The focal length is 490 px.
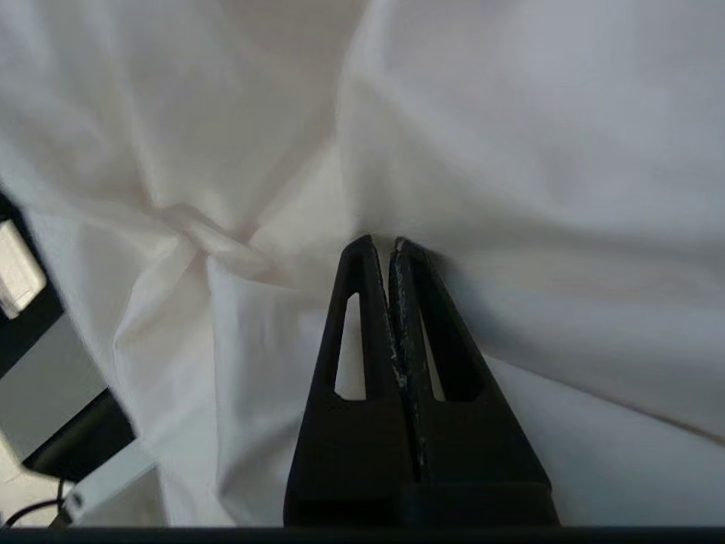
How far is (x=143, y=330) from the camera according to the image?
0.18 m

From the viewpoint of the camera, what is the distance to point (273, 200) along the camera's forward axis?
16.3cm

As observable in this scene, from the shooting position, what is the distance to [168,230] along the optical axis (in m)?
0.19

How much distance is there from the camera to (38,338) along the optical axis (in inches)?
13.33

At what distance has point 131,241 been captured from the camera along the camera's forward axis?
19.7cm

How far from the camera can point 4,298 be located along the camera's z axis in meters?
0.36

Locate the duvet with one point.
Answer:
[584, 151]
